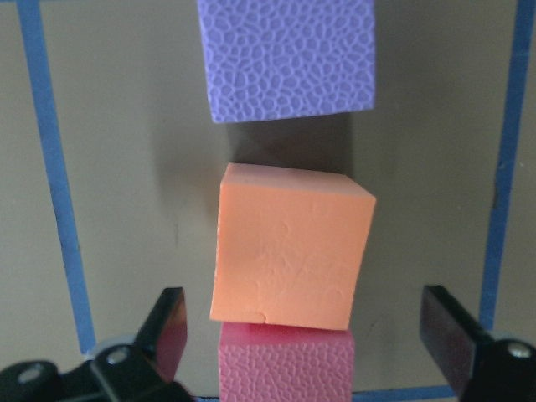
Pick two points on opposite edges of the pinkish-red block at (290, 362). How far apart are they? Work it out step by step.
Actual size ≈ 5.9 cm
Edges: (219, 362), (353, 362)
Apparent size = 353 − 219 = 134 px
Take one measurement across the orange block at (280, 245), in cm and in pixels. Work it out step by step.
Actual size ≈ 5.9 cm
Edges: (217, 241), (363, 252)
Apparent size = √((363 − 217)² + (252 − 241)²) = 146 px
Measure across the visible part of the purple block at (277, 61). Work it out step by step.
Actual size ≈ 5.8 cm
Edges: (205, 61), (373, 61)
Apparent size = 373 − 205 = 168 px
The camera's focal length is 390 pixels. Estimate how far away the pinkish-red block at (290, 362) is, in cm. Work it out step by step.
Distance from the camera = focal length × actual size / apparent size = 390 × 5.9 / 134 = 17.2 cm
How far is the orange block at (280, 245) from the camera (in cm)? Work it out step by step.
Distance from the camera = focal length × actual size / apparent size = 390 × 5.9 / 146 = 15.8 cm
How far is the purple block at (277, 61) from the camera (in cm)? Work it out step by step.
Distance from the camera = focal length × actual size / apparent size = 390 × 5.8 / 168 = 13.5 cm
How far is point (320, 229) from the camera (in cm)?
15.7
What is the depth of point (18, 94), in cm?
19.1
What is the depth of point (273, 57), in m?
0.133
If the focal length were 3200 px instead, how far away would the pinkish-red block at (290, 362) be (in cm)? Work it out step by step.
Distance from the camera = focal length × actual size / apparent size = 3200 × 5.9 / 134 = 140.9 cm
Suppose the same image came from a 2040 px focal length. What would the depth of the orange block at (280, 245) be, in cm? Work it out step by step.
Distance from the camera = focal length × actual size / apparent size = 2040 × 5.9 / 146 = 82.4 cm
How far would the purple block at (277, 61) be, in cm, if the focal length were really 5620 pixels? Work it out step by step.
Distance from the camera = focal length × actual size / apparent size = 5620 × 5.8 / 168 = 194.0 cm
